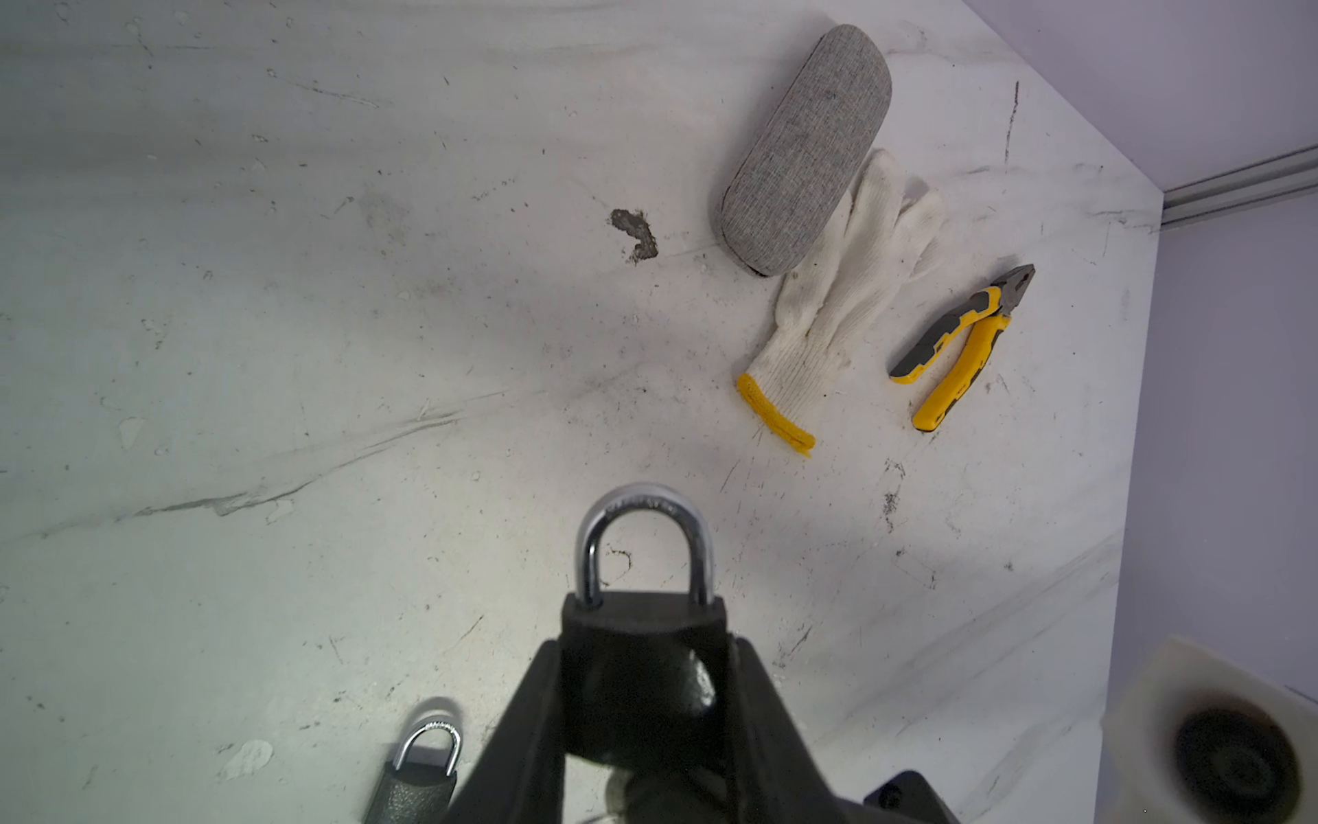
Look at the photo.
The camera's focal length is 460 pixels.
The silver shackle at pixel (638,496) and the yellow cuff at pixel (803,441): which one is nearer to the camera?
Pretty sure it's the silver shackle.

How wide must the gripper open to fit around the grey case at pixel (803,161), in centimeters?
roughly 5.9 cm

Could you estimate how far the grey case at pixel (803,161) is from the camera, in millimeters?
256 mm from the camera.

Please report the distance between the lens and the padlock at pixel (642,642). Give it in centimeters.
8.5 cm, roughly.

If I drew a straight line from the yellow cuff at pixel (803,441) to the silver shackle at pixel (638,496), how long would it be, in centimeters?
Around 22.0 cm, point to point.

